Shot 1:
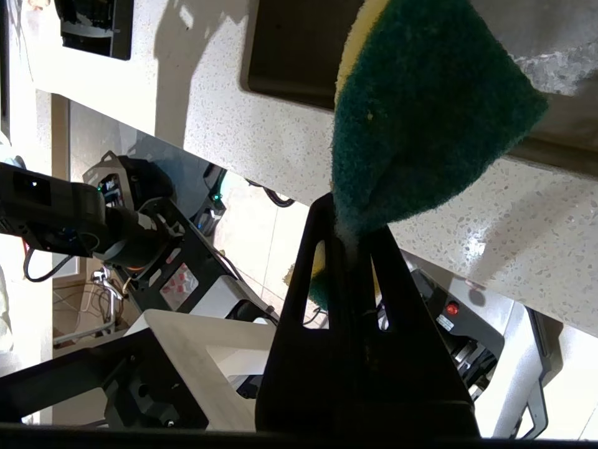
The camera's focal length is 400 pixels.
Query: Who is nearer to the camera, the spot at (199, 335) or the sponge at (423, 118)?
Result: The sponge at (423, 118)
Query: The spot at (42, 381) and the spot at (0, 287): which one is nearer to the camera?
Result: The spot at (42, 381)
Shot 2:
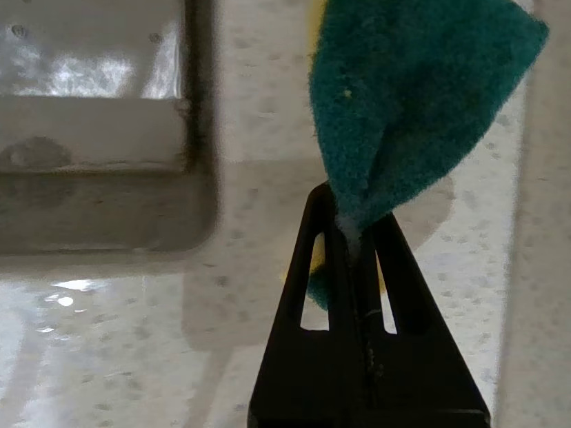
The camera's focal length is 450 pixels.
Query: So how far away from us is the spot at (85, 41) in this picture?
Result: 0.317 m
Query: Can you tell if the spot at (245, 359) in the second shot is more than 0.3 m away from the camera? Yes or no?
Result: No
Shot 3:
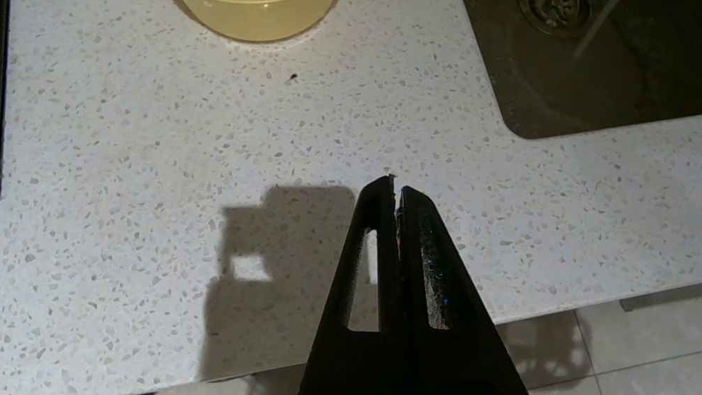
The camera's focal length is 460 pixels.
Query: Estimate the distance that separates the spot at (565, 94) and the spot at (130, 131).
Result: 0.266 m
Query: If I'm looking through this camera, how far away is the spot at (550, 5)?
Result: 0.316 m
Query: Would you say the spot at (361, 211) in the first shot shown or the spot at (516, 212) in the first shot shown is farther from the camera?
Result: The spot at (516, 212) in the first shot shown
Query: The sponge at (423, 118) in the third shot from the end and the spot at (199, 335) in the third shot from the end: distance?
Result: 0.304 m
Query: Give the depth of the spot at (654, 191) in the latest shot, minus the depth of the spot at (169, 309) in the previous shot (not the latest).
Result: 0.134 m
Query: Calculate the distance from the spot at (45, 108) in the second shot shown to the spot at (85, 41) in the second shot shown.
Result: 0.055 m
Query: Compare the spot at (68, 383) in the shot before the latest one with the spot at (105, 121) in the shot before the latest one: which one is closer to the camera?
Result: The spot at (68, 383) in the shot before the latest one
